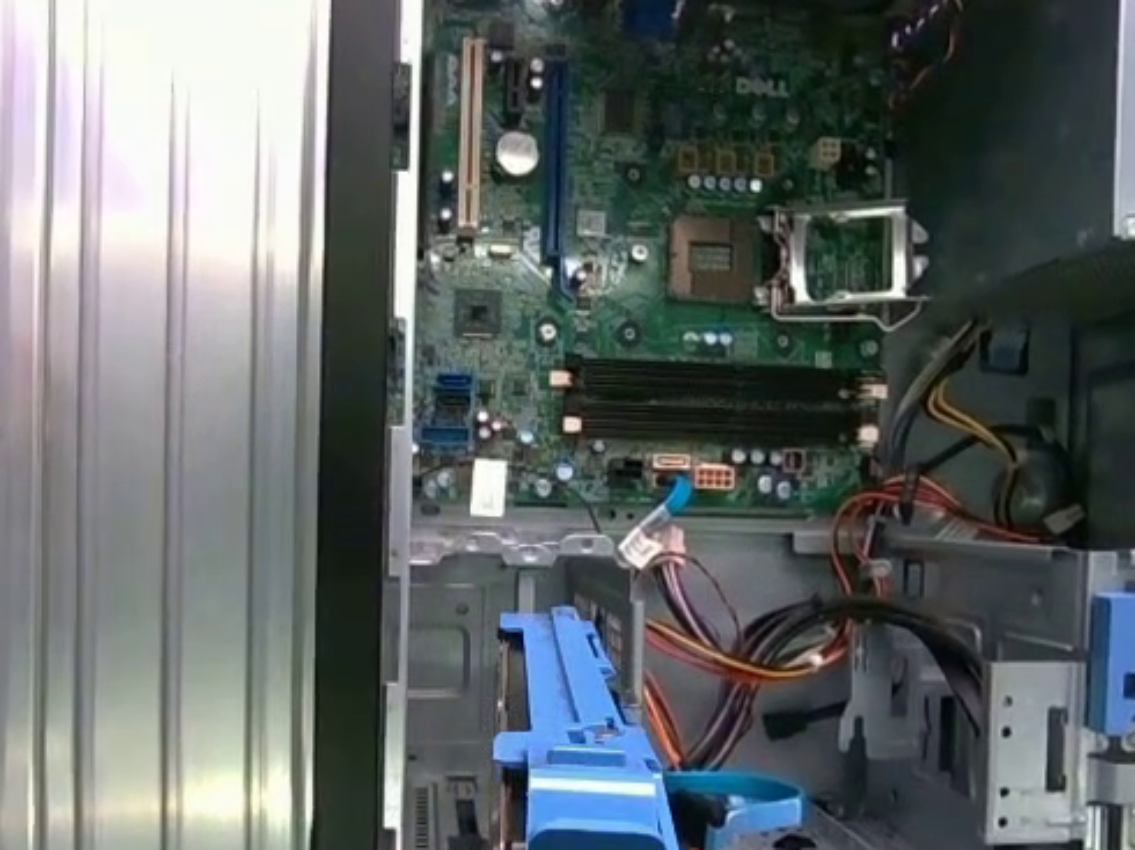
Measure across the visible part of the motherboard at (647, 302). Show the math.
True size ≈ 22.8 cm
Endpoints: (643, 503), (654, 10)
Size in the image = sqrt((654 - 643)^2 + (503 - 10)^2) = 493 px
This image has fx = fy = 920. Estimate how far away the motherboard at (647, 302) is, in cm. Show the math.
Distance = focal length * true size / size in the image = 920 * 22.8 / 493 = 42.5 cm
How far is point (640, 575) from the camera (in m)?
0.434
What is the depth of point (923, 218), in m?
0.424
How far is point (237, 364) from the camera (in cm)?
43.2
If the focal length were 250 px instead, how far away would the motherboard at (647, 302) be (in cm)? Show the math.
Distance = focal length * true size / size in the image = 250 * 22.8 / 493 = 11.6 cm
